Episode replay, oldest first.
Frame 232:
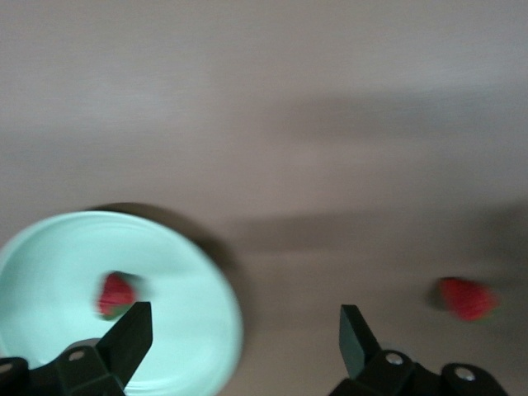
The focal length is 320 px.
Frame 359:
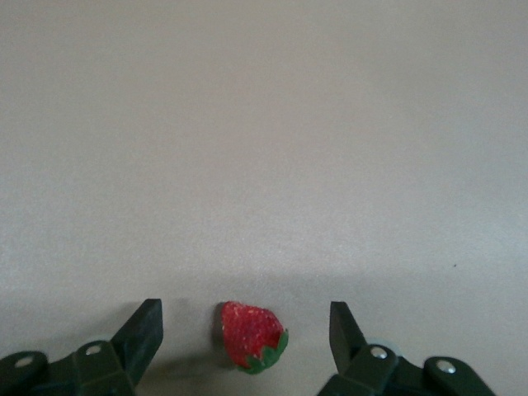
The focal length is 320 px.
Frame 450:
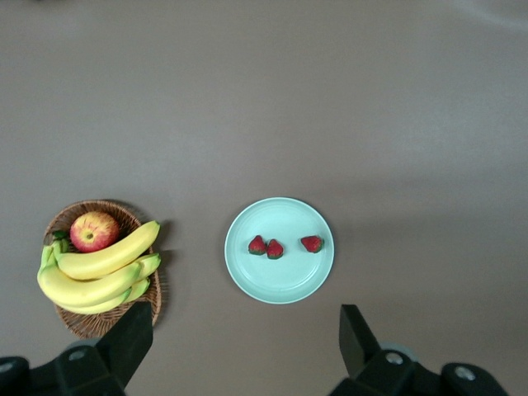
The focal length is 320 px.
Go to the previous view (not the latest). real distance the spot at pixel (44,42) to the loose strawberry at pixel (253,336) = 7.5 inches
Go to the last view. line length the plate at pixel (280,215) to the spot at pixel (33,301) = 20.2 inches
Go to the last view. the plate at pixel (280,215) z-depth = 23.5 inches
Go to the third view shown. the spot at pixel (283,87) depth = 22.8 inches
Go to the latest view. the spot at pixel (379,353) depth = 4.3 inches
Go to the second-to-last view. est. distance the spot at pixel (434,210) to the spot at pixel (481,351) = 4.0 inches
